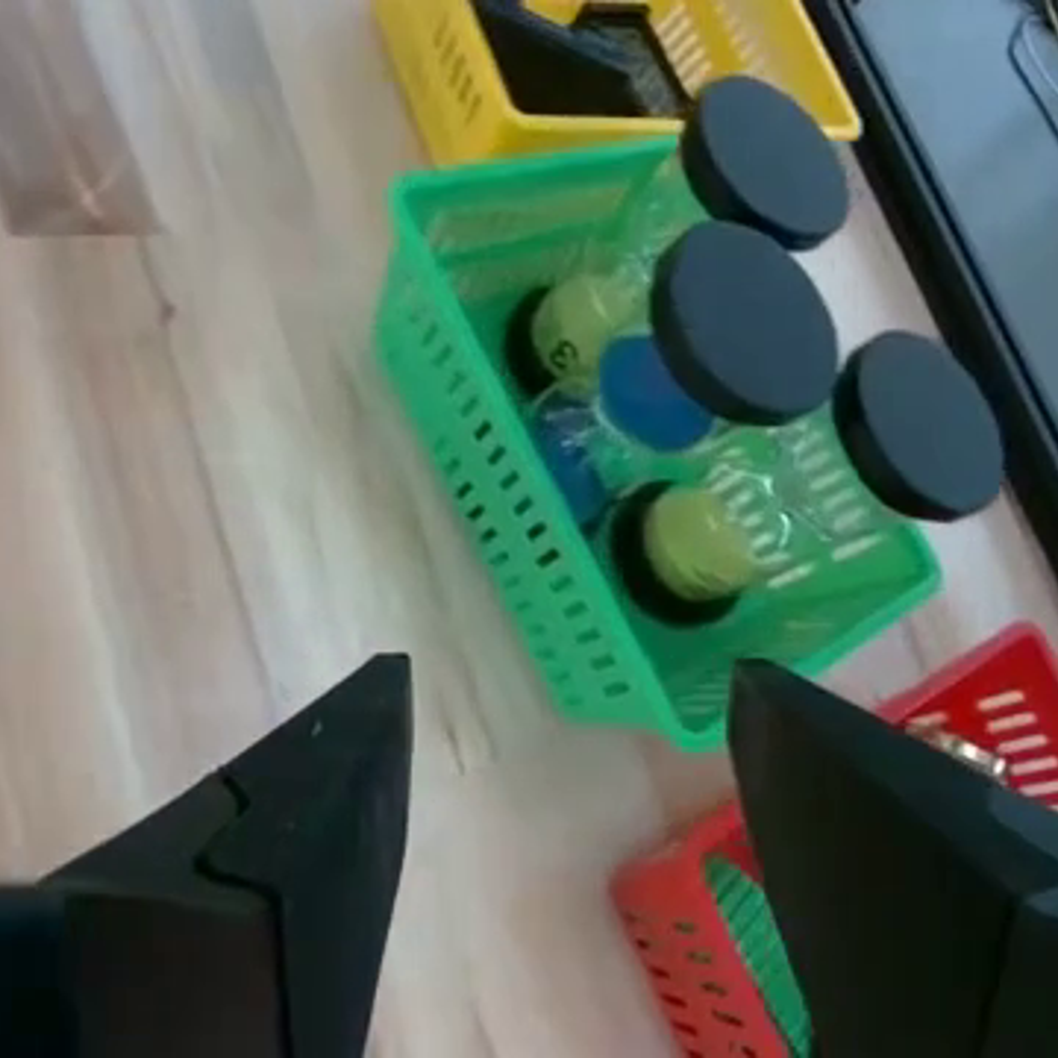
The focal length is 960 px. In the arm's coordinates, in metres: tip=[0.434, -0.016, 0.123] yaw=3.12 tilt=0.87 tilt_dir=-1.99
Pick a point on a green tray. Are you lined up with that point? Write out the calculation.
Green tray: at (512, 474)
Going straight down, the gripper lands at: (278, 832)
Gap right in the image ≈ 0.039 m
Gap up in the image ≈ 0.082 m
Image right, in the arm's axes = (cos(yaw), sin(yaw)) = (cos(3.12), sin(3.12)) = (-1.000, 0.022)
Image up, in the arm's axes = (-sin(yaw), cos(yaw)) = (-0.022, -1.000)
Move = gap right × image right + gap up × image up = 0.039 × (-1.000, 0.022) + 0.082 × (-0.022, -1.000) = (-0.041, -0.081) m
New position = tip + move = (0.434, -0.016) + (-0.041, -0.081) = (0.393, -0.097) m
Distance to move = √((-0.041)² + (-0.081)²) = 0.091 m
Lined up (within 0.02 m)? 0.091 ≥ 0.02, so no
